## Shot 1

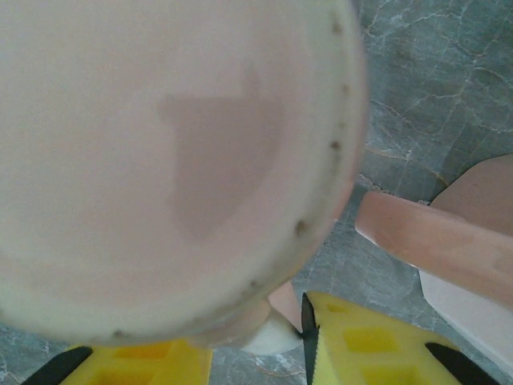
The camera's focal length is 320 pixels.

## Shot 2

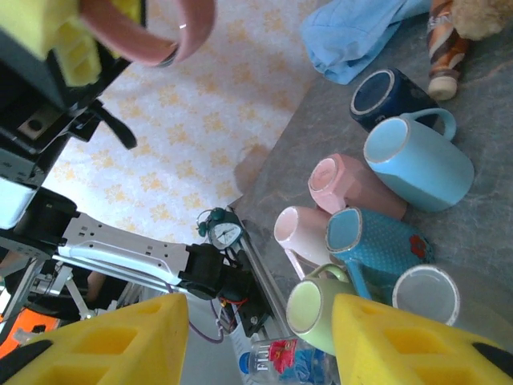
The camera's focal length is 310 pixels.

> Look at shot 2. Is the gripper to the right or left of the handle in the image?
Left.
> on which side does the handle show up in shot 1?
Right.
